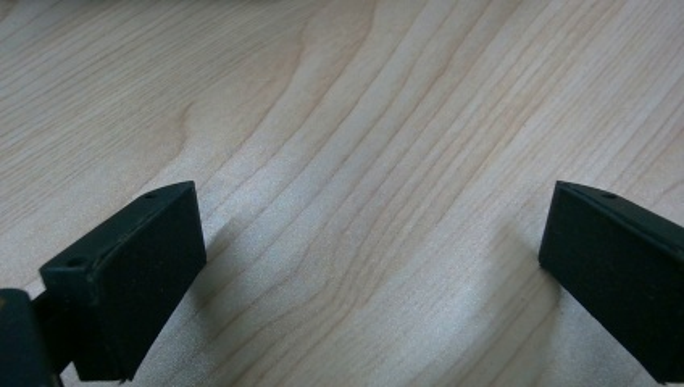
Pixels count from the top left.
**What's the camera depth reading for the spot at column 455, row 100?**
11.8 cm

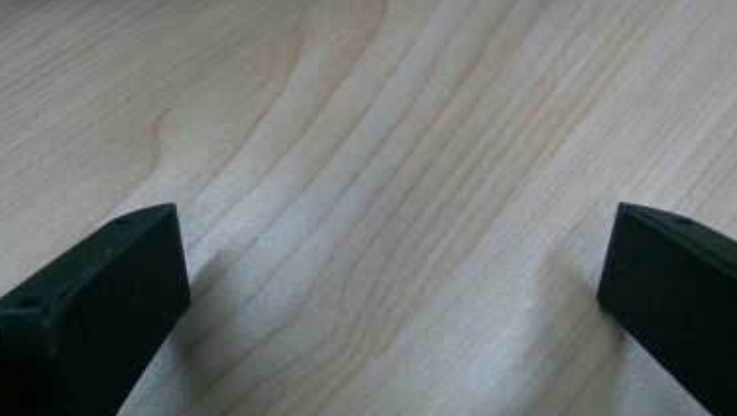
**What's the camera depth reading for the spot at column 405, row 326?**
9.4 cm

